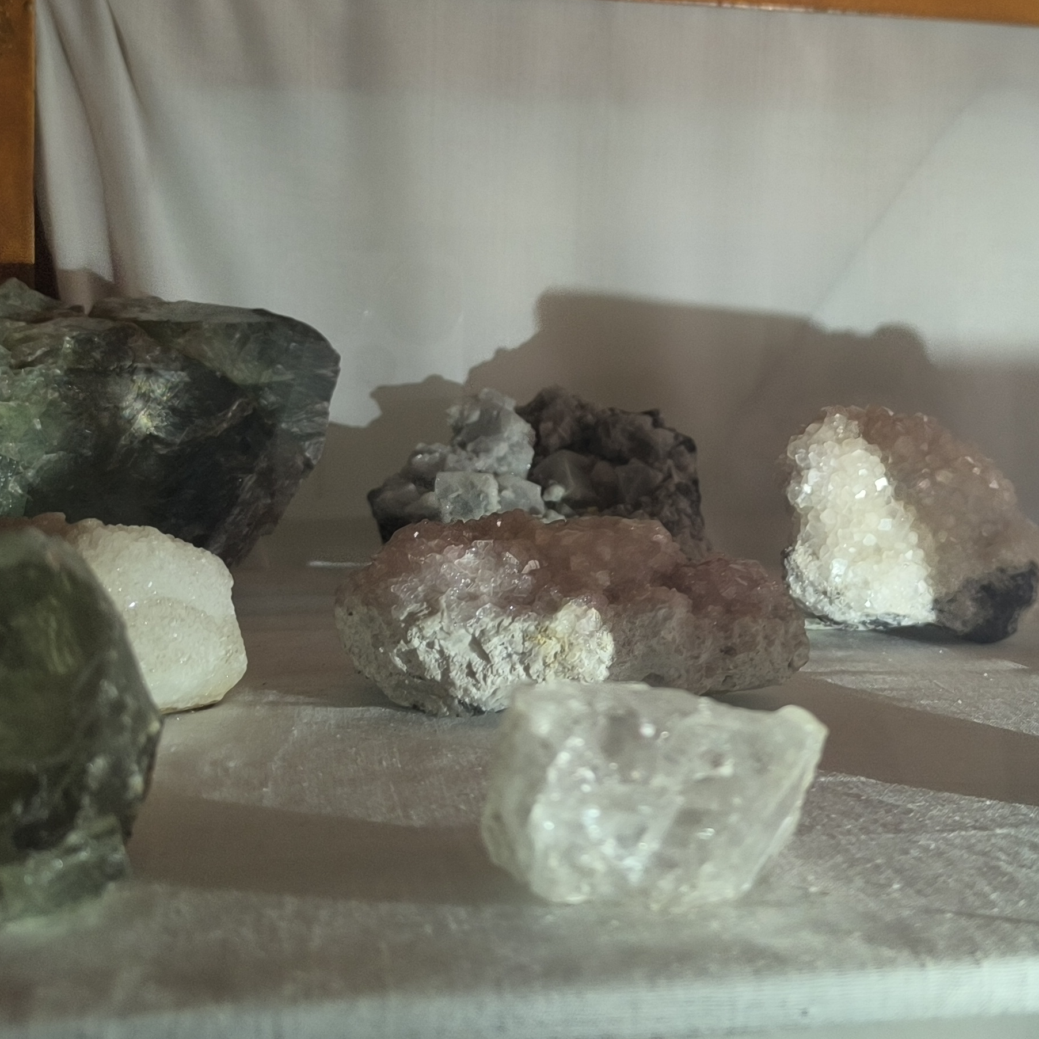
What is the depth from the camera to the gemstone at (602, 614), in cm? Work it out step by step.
Edge pixels: (336, 626), (786, 587)
True size across the line of sight: about 10.5 cm
Apparent size = sqrt((786 - 336)^2 + (626 - 587)^2) = 452 px
Focal length: about 1560 px
Depth = focal length * true size / apparent size = 1560 * 10.5 / 452 = 36.2 cm
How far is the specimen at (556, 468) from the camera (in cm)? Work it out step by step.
Edge pixels: (371, 490), (701, 503)
True size across the line of sight: about 10.8 cm
Apparent size = sqrt((701 - 371)^2 + (503 - 490)^2) = 330 px
Depth = focal length * true size / apparent size = 1560 * 10.8 / 330 = 51.1 cm
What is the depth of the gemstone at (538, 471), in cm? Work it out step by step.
Edge pixels: (368, 494), (701, 507)
True size across the line of sight: about 10.9 cm
Apparent size = sqrt((701 - 368)^2 + (507 - 494)^2) = 333 px
Depth = focal length * true size / apparent size = 1560 * 10.9 / 333 = 51.1 cm
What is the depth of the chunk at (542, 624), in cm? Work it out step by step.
Edge pixels: (337, 627), (786, 586)
True size across the line of sight: about 10.4 cm
Apparent size = sqrt((786 - 337)^2 + (627 - 586)^2) = 451 px
Depth = focal length * true size / apparent size = 1560 * 10.4 / 451 = 36.0 cm
